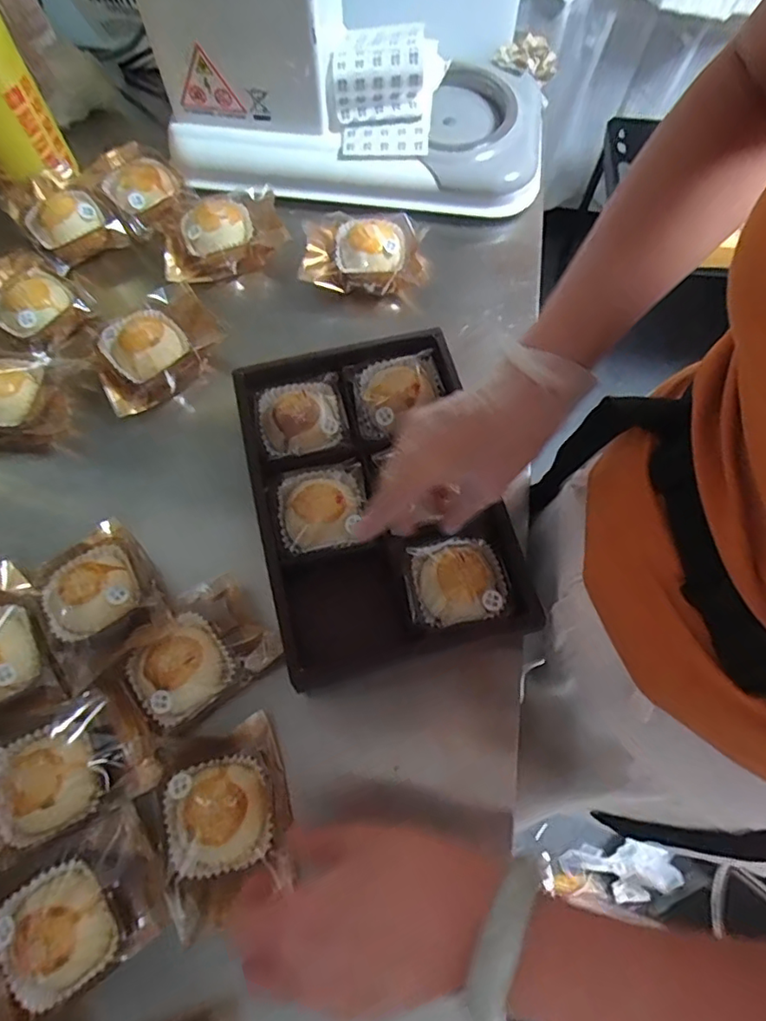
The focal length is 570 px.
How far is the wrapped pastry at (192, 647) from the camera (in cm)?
39.7
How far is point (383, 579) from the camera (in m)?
0.419
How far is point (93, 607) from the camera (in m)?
0.395
